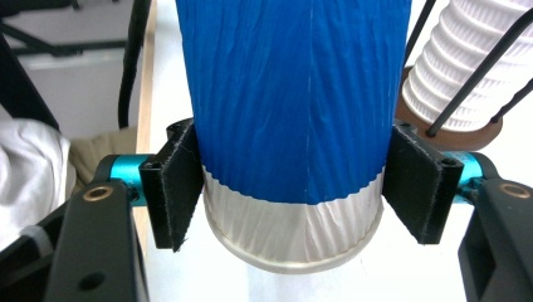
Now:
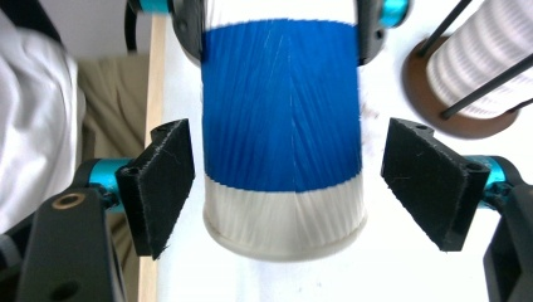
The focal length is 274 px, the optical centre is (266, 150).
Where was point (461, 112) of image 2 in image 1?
[445, 127]
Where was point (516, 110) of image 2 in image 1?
[498, 118]
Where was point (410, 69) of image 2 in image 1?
hidden
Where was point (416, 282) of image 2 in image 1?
out of view
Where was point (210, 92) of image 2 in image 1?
moved
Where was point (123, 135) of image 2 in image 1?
hidden
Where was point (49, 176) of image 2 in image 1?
hidden
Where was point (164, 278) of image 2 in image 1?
out of view
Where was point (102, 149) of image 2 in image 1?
hidden
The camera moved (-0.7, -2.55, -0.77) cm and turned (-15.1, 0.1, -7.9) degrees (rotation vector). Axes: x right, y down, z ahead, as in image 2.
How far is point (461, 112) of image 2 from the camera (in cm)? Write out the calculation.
Same point in image 1: (445, 127)
Lens distortion: small
With the camera's turn undone = (445, 127) rotated by (15.1, -0.1, 7.9) degrees = (459, 78)
Parallax in y = 78 - 112 = -34 px
Pixels from centre = 78 - 150 = -72 px
Depth = (focal length * move down - pixels from centre * move ahead) / parallax = (274 * (-2.55) - (-72) * (-0.77)) / (-34) = (-698.7 - 55.44) / (-34) = -754.14 / (-34) = 22.2 cm
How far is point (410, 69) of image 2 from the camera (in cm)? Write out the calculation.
Same point in image 1: hidden, so can't triangulate
Depth by eye ~ 24.7 cm
